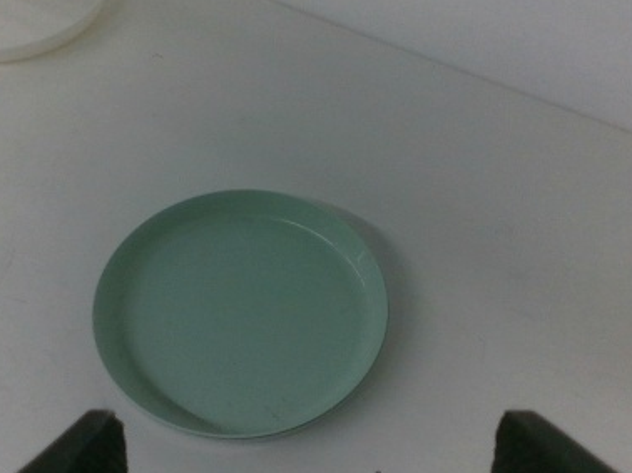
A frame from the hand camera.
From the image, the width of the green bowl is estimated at 18.5 centimetres.
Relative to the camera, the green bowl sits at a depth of 49.0 centimetres.
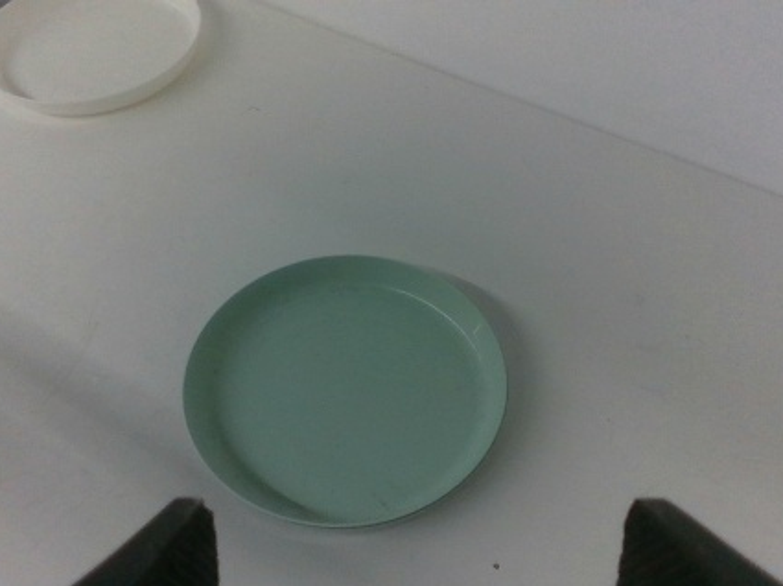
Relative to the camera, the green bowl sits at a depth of 49.4 centimetres.
